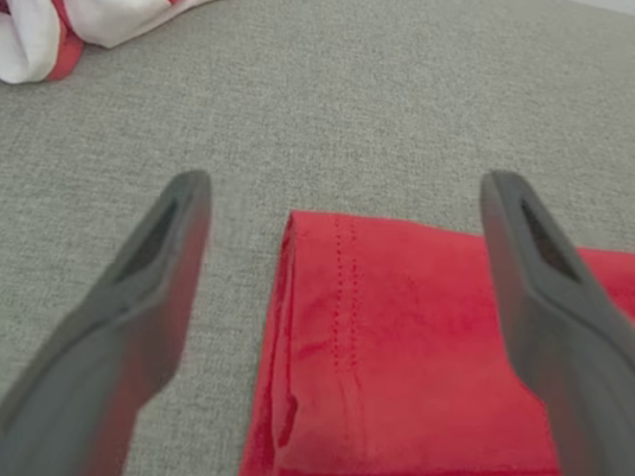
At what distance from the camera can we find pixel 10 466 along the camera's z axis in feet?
0.22

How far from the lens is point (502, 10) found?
1.180 feet

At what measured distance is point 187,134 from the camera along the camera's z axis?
23.2cm

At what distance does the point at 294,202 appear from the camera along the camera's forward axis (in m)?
0.22

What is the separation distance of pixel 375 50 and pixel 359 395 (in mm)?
169

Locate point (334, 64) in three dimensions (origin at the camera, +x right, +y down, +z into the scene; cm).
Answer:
(0.7, -7.2, 27.6)

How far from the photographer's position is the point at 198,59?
26.1cm

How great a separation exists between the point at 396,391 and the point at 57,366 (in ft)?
0.36

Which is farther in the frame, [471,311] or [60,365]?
[471,311]

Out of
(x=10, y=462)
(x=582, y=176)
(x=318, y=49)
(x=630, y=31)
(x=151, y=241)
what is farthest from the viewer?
(x=630, y=31)

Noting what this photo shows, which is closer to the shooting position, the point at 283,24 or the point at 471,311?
the point at 471,311

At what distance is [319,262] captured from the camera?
0.613ft

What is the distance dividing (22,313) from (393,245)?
100 mm

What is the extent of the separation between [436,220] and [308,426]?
91 millimetres

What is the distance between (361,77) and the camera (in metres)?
0.27

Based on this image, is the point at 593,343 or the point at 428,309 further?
the point at 428,309

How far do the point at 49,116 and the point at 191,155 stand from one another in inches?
1.96

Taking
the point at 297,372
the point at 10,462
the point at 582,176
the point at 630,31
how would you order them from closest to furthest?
the point at 10,462
the point at 297,372
the point at 582,176
the point at 630,31

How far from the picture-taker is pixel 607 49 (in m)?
0.35

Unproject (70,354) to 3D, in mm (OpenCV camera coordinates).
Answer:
(-27, 12, 78)

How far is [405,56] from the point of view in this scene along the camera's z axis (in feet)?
0.96

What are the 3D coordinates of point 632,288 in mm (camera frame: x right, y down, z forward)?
(95, 15, 208)

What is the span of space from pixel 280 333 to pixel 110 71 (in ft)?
0.41
